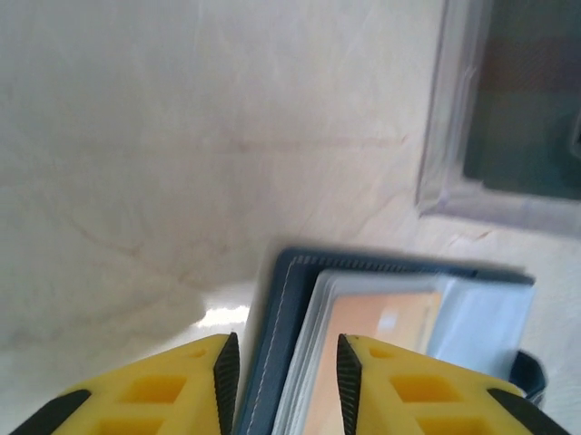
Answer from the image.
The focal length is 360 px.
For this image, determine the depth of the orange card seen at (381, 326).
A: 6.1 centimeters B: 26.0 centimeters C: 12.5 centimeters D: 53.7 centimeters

C

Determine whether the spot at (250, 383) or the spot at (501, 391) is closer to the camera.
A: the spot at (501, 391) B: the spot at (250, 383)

A

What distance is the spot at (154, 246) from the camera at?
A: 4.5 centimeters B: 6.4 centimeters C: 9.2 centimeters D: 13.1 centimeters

C

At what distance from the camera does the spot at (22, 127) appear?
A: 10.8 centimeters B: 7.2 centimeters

B

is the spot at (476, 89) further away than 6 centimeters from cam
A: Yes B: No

A

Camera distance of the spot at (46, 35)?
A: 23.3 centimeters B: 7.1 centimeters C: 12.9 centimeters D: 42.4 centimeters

B

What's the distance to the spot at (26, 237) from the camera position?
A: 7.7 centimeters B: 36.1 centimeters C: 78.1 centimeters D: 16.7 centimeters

A

